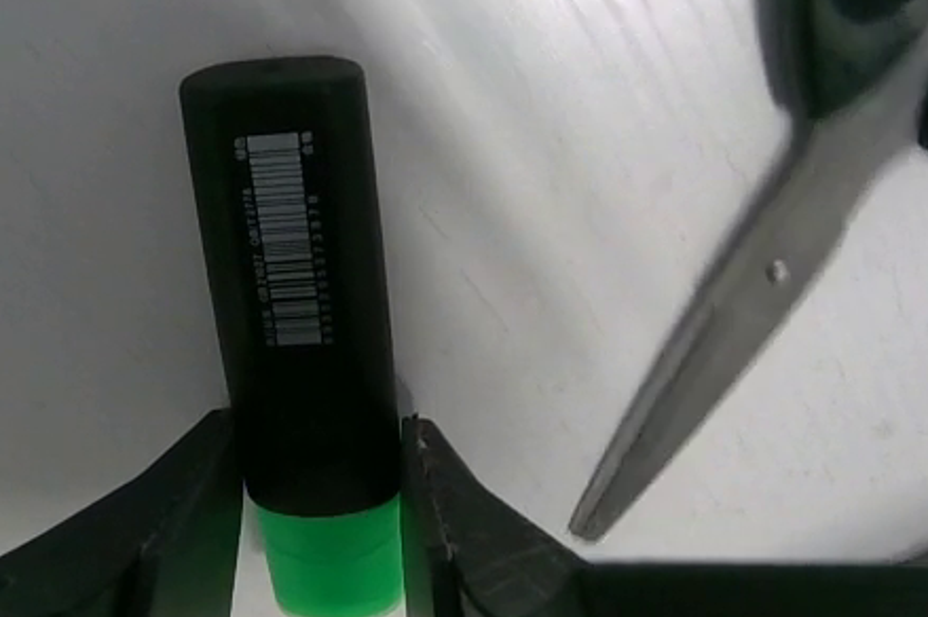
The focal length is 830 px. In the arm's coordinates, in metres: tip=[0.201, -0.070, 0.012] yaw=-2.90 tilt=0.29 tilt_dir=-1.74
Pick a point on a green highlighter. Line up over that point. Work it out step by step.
Green highlighter: pixel (275, 129)
Where the gripper would land: (322, 433)
Error right in the image ≈ -0.006 m
Error up in the image ≈ 0.060 m
Image right, in the arm's axes = (cos(yaw), sin(yaw)) = (cos(-2.90), sin(-2.90)) = (-0.971, -0.239)
Image up, in the arm's axes = (-sin(yaw), cos(yaw)) = (0.239, -0.971)
Move = error right · image right + error up · image up = -0.006 · (-0.971, -0.239) + 0.060 · (0.239, -0.971) = (0.020, -0.057) m
Target = tip + move = (0.201, -0.070) + (0.020, -0.057) = (0.221, -0.127) m
Length of the move = √(0.020² + (-0.057)²) = 0.060 m
Lined up before the move (within 0.02 m)? 0.060 ≥ 0.02, so no
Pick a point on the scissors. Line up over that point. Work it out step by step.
Scissors: pixel (867, 72)
Where the gripper would land: (322, 433)
Error right in the image ≈ 0.078 m
Error up in the image ≈ 0.064 m
Image right, in the arm's axes = (cos(yaw), sin(yaw)) = (cos(-2.90), sin(-2.90)) = (-0.971, -0.239)
Image up, in the arm's axes = (-sin(yaw), cos(yaw)) = (0.239, -0.971)
Move = error right · image right + error up · image up = 0.078 · (-0.971, -0.239) + 0.064 · (0.239, -0.971) = (-0.060, -0.081) m
Target = tip + move = (0.201, -0.070) + (-0.060, -0.081) = (0.141, -0.151) m
Length of the move = √((-0.060)² + (-0.081)²) = 0.101 m
Lined up before the move (within 0.02 m)? 0.101 ≥ 0.02, so no
